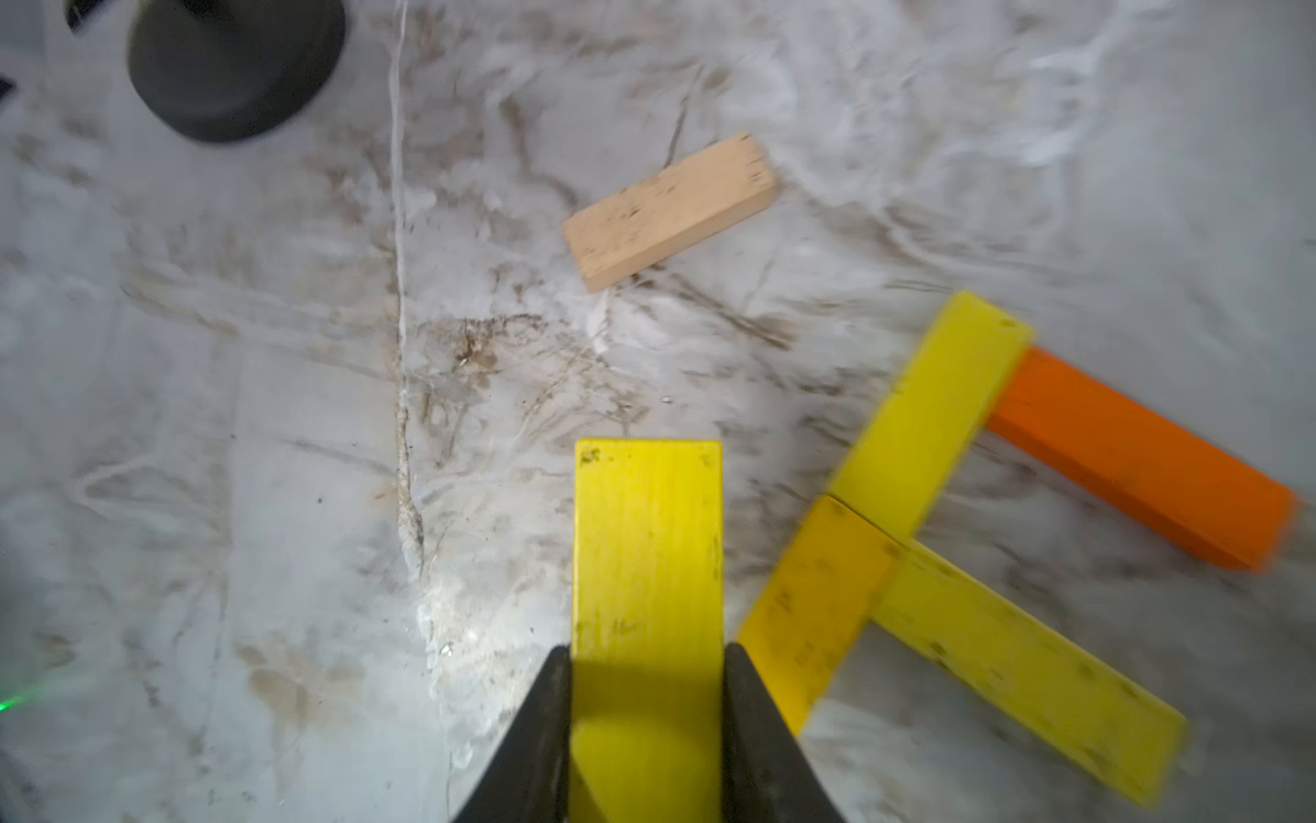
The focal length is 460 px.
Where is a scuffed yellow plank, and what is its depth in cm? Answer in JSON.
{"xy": [898, 467], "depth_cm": 16.3}
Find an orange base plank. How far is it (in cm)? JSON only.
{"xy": [1135, 458], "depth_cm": 15.7}
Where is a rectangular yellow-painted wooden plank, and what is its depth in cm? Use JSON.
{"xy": [811, 612], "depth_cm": 15.7}
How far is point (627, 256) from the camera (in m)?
0.192
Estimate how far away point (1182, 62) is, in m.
0.198
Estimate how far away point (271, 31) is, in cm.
23.5
